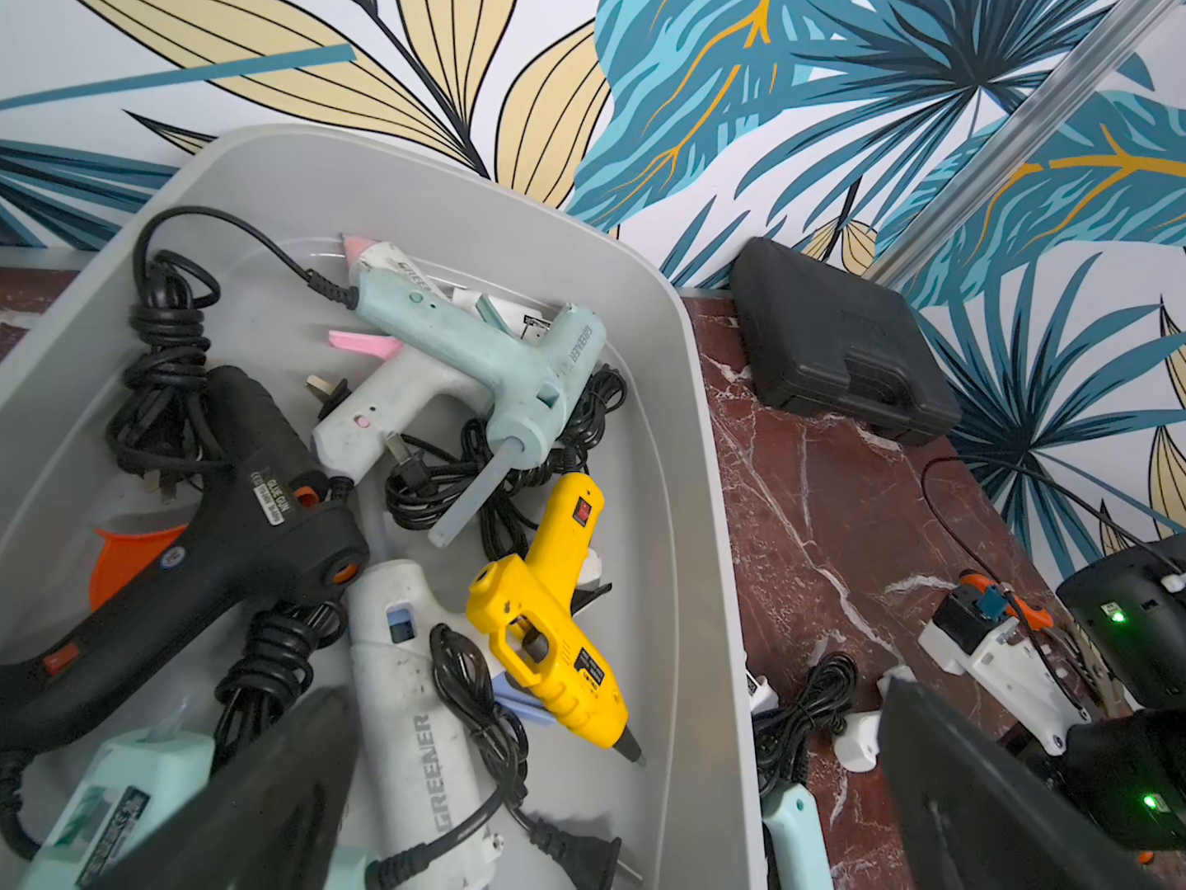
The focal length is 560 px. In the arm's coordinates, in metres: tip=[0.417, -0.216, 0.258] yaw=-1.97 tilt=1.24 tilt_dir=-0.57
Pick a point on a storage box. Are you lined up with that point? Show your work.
Storage box: pixel (359, 184)
Where the gripper would land if it went straight down: (405, 832)
Gap right in the image ≈ -0.120 m
Gap up in the image ≈ 0.334 m
Image right, in the arm's axes = (cos(yaw), sin(yaw)) = (cos(-1.97), sin(-1.97)) = (-0.389, -0.921)
Image up, in the arm's axes = (-sin(yaw), cos(yaw)) = (0.921, -0.389)
Move = gap right × image right + gap up × image up = -0.120 × (-0.389, -0.921) + 0.334 × (0.921, -0.389) = (0.354, -0.019) m
Goal = tip + move = (0.417, -0.216) + (0.354, -0.019) = (0.771, -0.235) m
Distance to move = √(0.354² + (-0.019)²) = 0.355 m
Lined up (within 0.02 m)? 0.355 ≥ 0.02, so no
